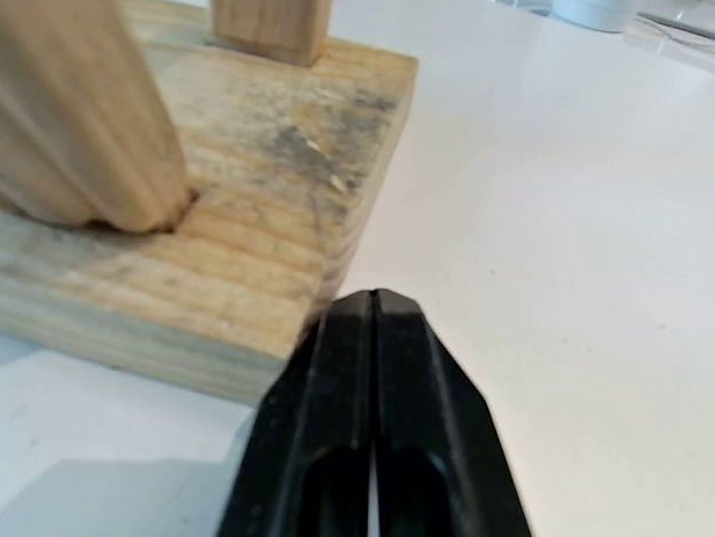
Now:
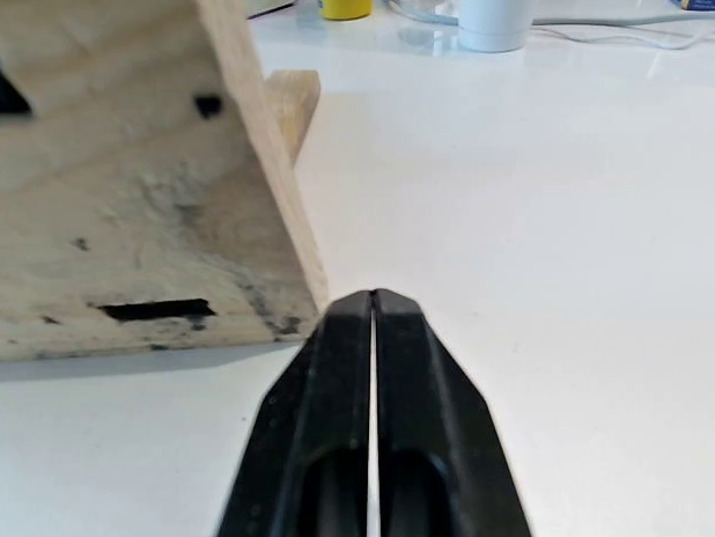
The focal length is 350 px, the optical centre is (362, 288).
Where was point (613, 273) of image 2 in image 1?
out of view
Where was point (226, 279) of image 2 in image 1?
moved
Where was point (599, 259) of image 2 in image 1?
out of view
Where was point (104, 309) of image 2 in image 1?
moved
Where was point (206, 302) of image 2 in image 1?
moved
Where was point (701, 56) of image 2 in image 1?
out of view
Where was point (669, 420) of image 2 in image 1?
out of view
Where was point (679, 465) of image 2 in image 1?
out of view
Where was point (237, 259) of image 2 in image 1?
moved
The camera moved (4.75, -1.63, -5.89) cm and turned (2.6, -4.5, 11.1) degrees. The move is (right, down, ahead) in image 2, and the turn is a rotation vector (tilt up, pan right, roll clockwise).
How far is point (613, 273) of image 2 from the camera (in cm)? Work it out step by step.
Match in image 1: out of view, so can't triangulate
Depth by eye ~ 16.2 cm
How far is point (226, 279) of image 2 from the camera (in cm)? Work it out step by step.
Match in image 1: it moved, so can't triangulate
Depth by eye ~ 11.6 cm
